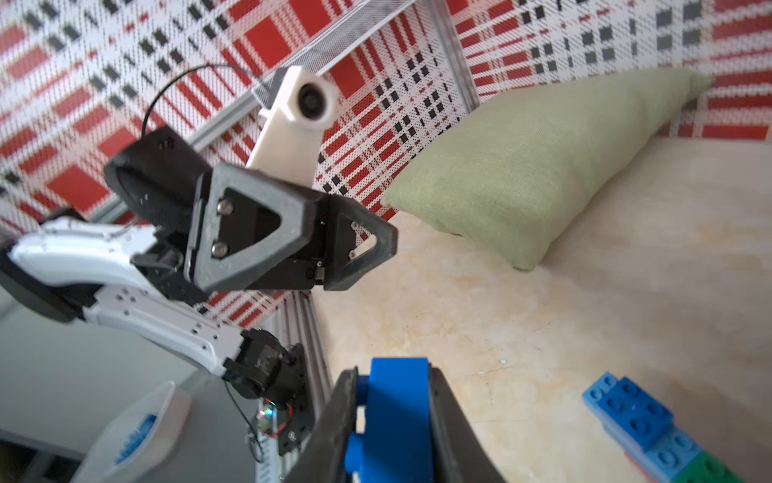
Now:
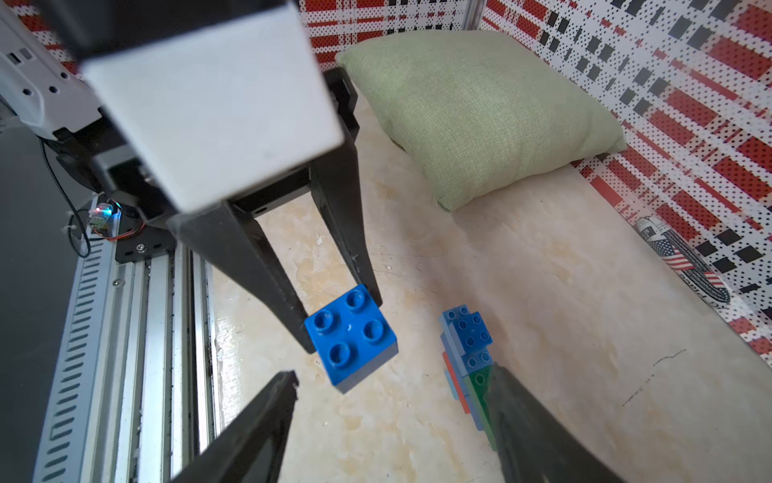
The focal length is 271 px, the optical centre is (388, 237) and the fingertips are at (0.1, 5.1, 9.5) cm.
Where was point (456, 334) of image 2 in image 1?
[614, 421]
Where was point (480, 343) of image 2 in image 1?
[654, 422]
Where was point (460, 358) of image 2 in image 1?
[644, 455]
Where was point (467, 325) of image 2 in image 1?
[617, 401]
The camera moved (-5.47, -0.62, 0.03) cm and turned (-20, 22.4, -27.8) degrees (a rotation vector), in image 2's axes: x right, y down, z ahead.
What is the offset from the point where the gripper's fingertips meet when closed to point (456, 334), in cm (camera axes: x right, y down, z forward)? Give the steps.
Match in image 1: (614, 421)
Lens distortion: small, but non-square pixels can throw off triangulation
Depth by eye ≈ 27.9 cm
Right of the camera ≈ 7.0 cm
Down from the camera ≈ 9.3 cm
From the fingertips = (right, down, depth) − fingertips = (7.0, 9.3, 27.9) − (0.1, 5.1, 9.5) = (6.9, 4.2, 18.4) cm
Between the fingers? no
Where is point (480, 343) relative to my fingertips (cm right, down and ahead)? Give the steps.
Match in image 1: (654, 422)
Lens distortion: small, but non-square pixels can throw off triangulation
Depth by eye ≈ 27.5 cm
Right of the camera ≈ 9.4 cm
Down from the camera ≈ 10.0 cm
From the fingertips = (right, down, depth) − fingertips = (9.4, 10.0, 27.5) − (0.1, 5.1, 9.5) = (9.3, 4.9, 18.0) cm
Between the fingers? no
